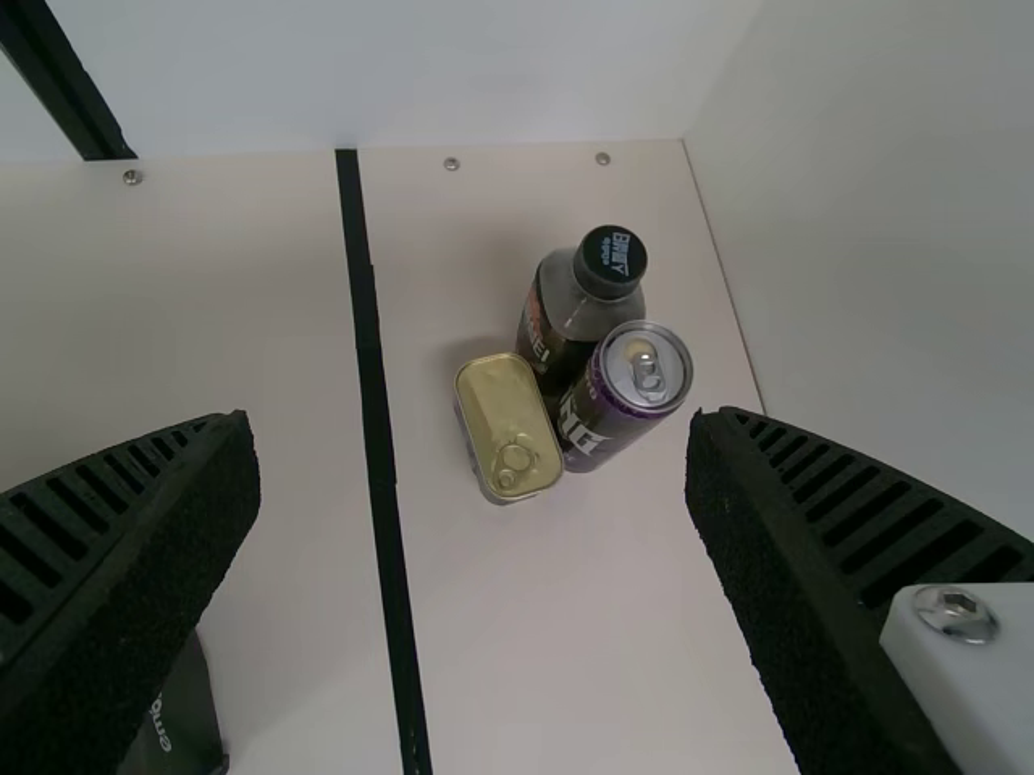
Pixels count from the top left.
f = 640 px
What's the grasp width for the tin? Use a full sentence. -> The breadth of the tin is about 5.8 cm.
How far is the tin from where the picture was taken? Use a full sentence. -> From where the picture was taken, the tin is about 43.5 cm away.
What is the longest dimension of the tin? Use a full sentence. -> The estimate for the length of the tin is 10.2 cm.
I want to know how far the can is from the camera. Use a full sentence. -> The photo places the can at a depth of 34.5 cm.
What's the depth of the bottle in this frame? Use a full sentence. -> From the lens, the bottle is about 39.0 cm away.
